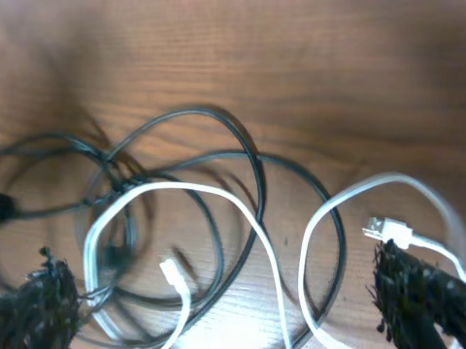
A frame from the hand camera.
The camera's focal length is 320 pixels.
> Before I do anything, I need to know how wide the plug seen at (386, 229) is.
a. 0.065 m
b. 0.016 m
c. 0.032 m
b
